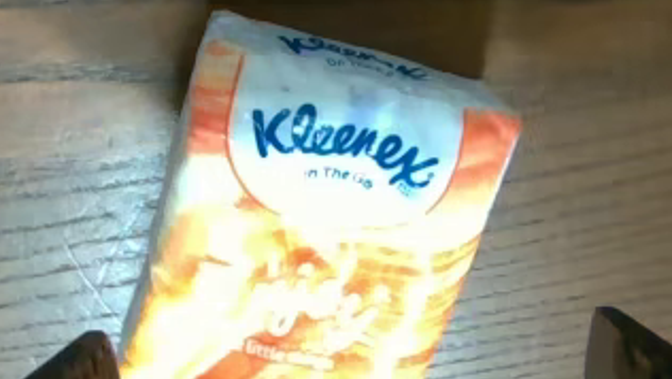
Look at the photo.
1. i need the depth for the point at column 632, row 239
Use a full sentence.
The picture puts the point at column 632, row 239 at a depth of 151 millimeters.
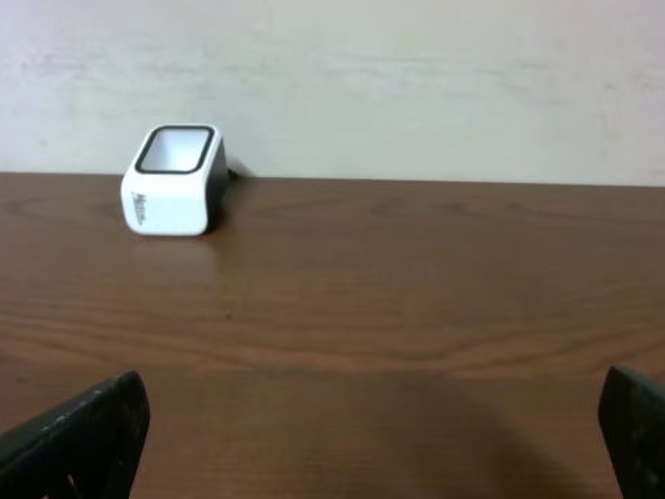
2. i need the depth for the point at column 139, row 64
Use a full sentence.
The picture puts the point at column 139, row 64 at a depth of 550 millimeters.
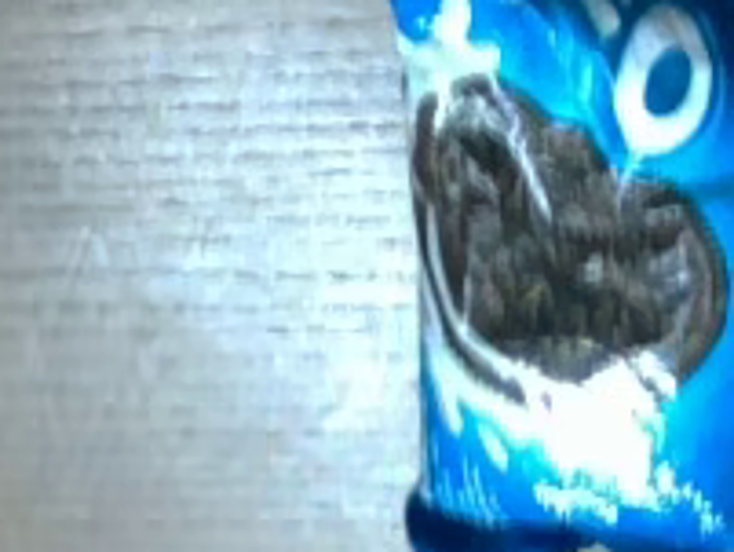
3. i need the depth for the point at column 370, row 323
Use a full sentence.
The picture puts the point at column 370, row 323 at a depth of 183 millimeters.
